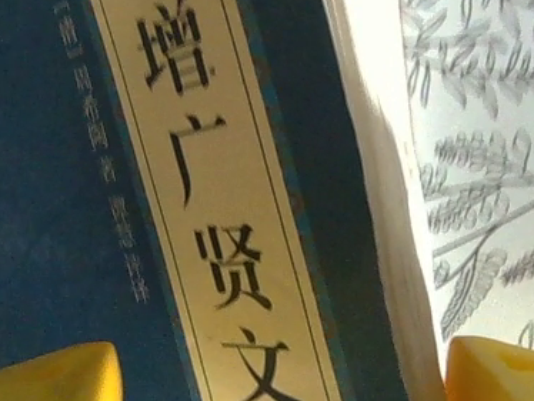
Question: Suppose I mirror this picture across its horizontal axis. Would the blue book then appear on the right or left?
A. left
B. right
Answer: A

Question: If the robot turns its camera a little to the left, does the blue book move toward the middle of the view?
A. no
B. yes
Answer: B

